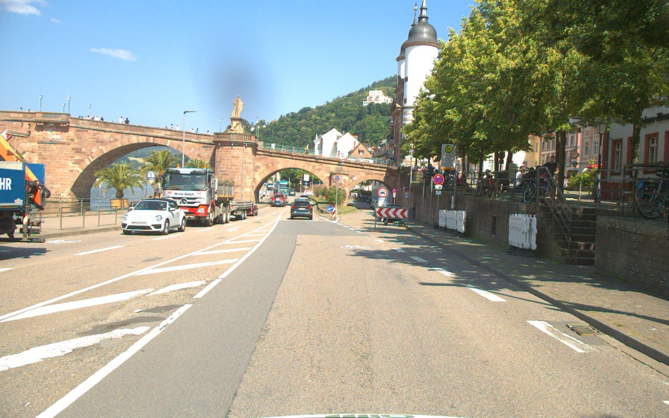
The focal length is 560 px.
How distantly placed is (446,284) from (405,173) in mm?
54154

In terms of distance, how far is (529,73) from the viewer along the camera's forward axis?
15.8m

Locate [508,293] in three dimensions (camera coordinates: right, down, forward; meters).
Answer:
(2.80, 1.40, 9.36)

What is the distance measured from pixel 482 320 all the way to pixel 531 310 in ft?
3.64

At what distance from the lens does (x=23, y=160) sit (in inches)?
552

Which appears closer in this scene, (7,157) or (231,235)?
(7,157)

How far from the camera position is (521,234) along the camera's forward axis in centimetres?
1579

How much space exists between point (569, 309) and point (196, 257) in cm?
926

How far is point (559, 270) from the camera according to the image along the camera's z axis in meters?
11.5

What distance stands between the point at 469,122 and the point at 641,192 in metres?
14.1

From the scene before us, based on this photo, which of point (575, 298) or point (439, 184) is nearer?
point (575, 298)

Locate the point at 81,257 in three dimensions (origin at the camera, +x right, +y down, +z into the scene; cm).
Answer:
(-638, 122, 1391)

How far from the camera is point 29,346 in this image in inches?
224

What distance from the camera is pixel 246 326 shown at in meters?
6.73

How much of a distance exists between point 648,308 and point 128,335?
21.3 ft

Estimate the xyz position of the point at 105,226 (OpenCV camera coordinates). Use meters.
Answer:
(-10.53, 0.88, 25.27)

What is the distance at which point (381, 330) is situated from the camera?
260 inches

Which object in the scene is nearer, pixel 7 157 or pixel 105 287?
pixel 105 287

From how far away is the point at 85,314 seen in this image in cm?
725

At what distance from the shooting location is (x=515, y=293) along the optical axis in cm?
929

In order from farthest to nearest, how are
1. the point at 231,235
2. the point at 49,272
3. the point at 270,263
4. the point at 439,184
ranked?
1. the point at 439,184
2. the point at 231,235
3. the point at 270,263
4. the point at 49,272

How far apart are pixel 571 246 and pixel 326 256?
618 cm

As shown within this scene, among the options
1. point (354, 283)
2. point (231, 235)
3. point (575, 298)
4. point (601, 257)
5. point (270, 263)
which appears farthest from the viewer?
point (231, 235)
